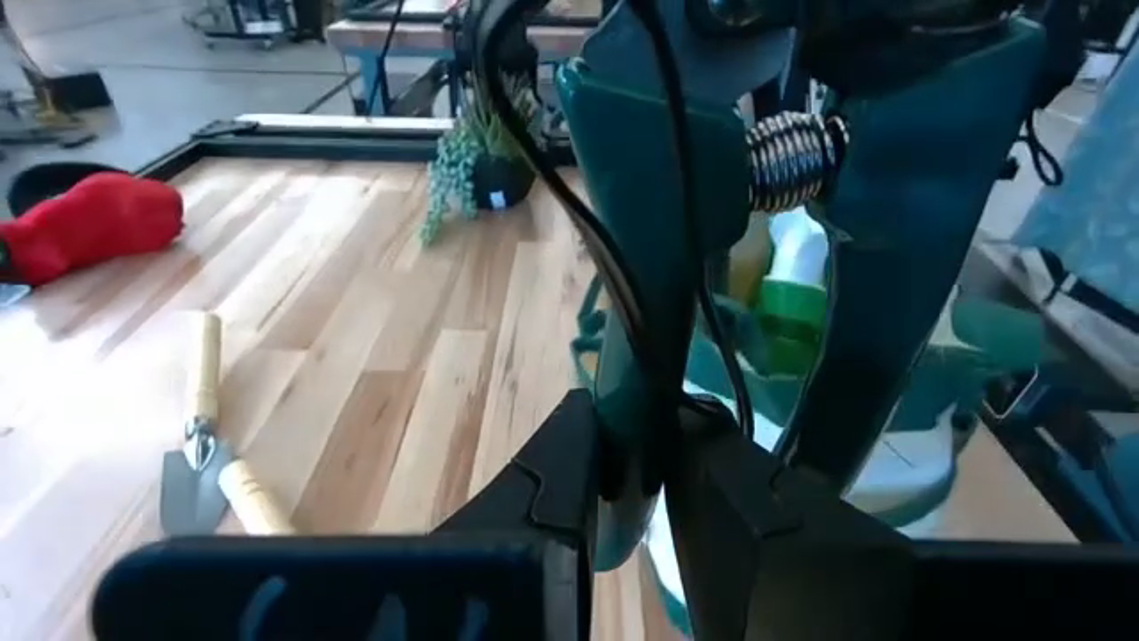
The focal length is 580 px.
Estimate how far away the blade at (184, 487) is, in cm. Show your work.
True span ≈ 3.1 cm
Edge pixels: (161, 487), (219, 487)
Apparent span = 219 - 161 = 58 px
Distance = focal length * true span / apparent span = 580 * 3.1 / 58 = 31.0 cm
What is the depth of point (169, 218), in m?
0.514
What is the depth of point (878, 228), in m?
0.079
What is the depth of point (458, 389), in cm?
38.0
